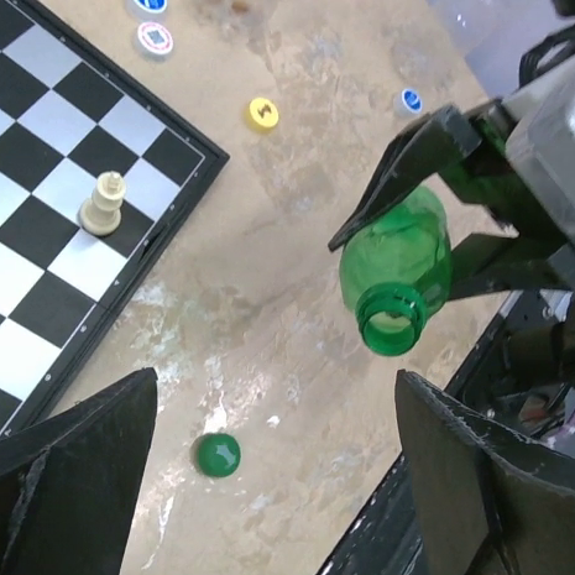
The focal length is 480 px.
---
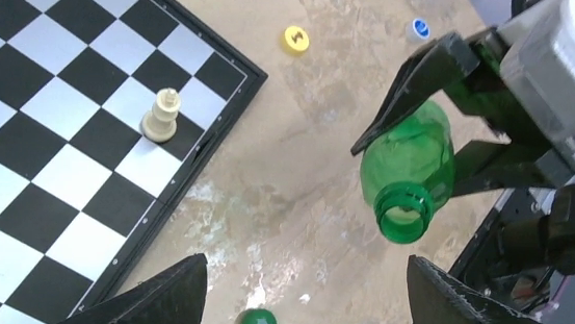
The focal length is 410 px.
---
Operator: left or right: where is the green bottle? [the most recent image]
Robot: right
